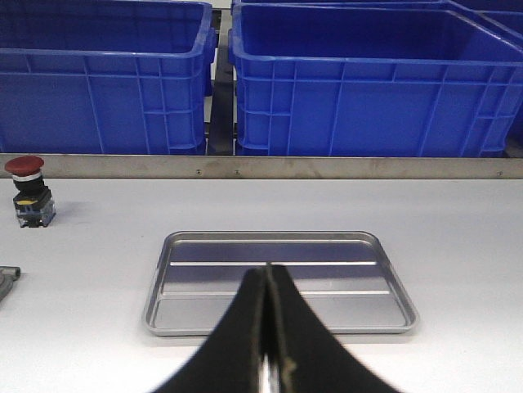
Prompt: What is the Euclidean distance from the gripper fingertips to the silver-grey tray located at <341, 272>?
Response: 30.4 centimetres

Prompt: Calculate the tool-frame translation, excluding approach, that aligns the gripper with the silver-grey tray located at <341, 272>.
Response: right by 8.1 centimetres, then down by 15.2 centimetres

